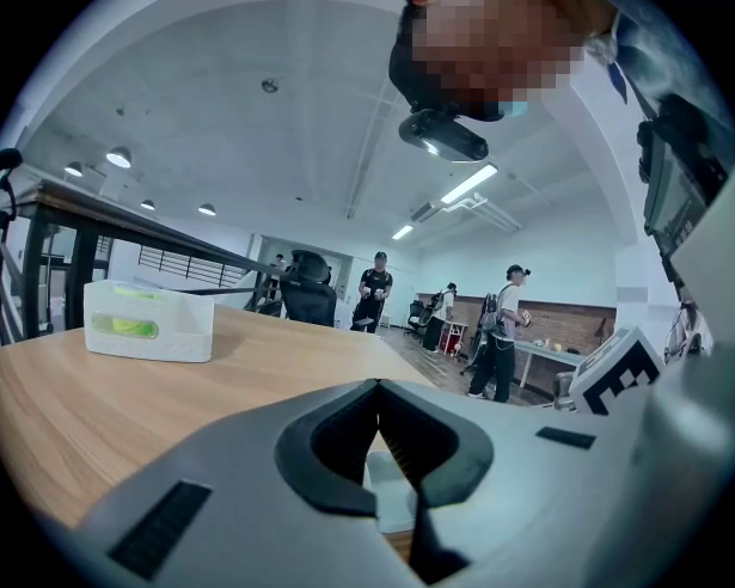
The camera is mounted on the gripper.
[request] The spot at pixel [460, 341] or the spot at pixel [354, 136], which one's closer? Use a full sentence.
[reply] Checking the spot at pixel [354, 136] against the spot at pixel [460, 341], the one with less depth is the spot at pixel [354, 136].
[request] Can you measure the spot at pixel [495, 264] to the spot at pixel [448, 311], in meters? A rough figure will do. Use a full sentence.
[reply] In the real scene, the spot at pixel [495, 264] and the spot at pixel [448, 311] are separated by 1.4m, point to point.
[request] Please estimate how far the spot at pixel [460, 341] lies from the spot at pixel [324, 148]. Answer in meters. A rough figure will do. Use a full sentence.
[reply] Measured point to point, the spot at pixel [460, 341] and the spot at pixel [324, 148] are 5.0m apart.
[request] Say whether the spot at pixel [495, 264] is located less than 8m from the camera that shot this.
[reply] yes
